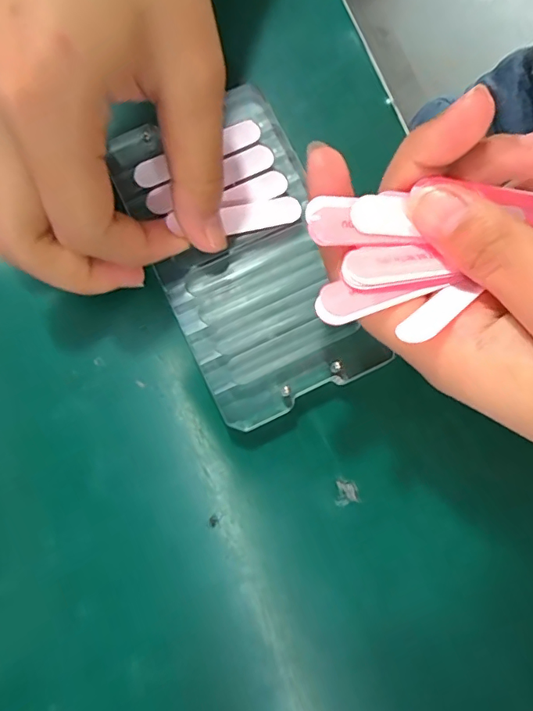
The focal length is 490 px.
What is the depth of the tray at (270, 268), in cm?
18.5
